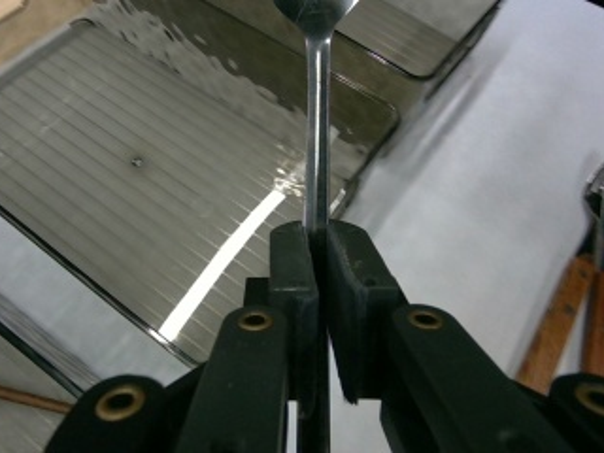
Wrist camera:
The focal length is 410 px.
What is the distance between the camera and the point at (518, 68) (inches)? Format: JSON
Answer:
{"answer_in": 13.4}
how much deeper in the frame is the ribbed bin floor at (117, 170) than the point at (19, 278)
Report lengths in inches. Format: JSON
Answer:
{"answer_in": 1.4}
How far is it from the ribbed bin floor at (117, 170) over to the point at (495, 176) (inches)? Format: JSON
Answer:
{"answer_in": 10.0}
The point at (489, 272) is how far from the camera (inches)? Format: JSON
Answer:
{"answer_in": 10.2}
is the point at (46, 65) further away than 20 inches from cam
Format: JSON
Answer:
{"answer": false}
Depth reading at the point at (495, 176) (inches)? Format: JSON
Answer:
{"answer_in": 11.5}
Which would the camera see as farther away: the point at (397, 151) or the point at (263, 246)? Format: JSON
Answer:
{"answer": "point at (397, 151)"}
